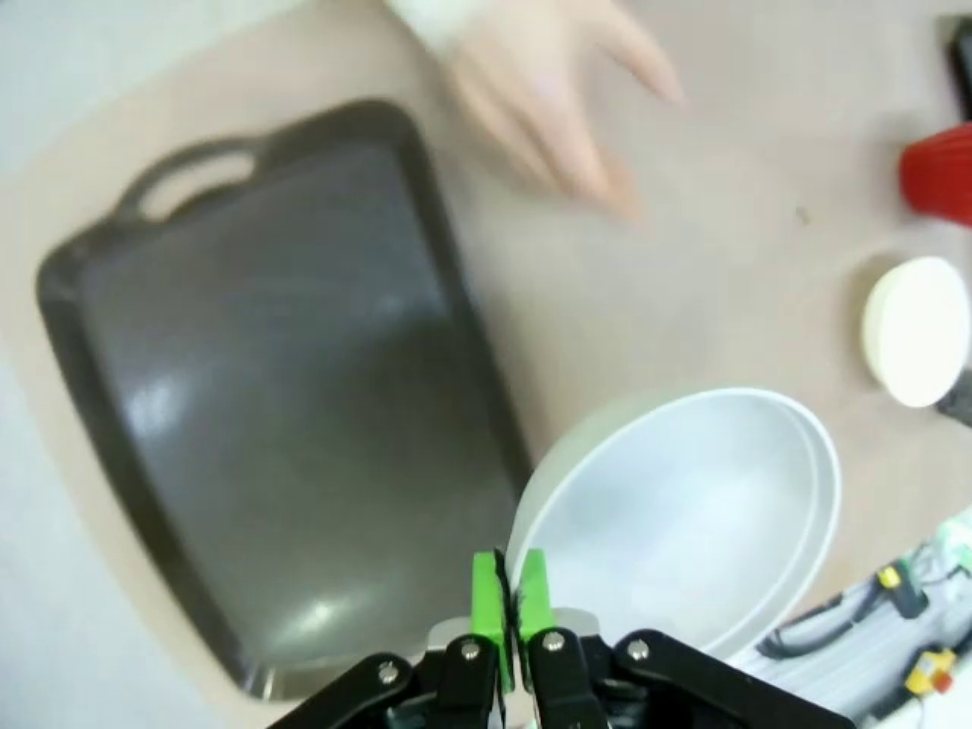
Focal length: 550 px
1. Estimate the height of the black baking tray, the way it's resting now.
I'd say 21 mm.
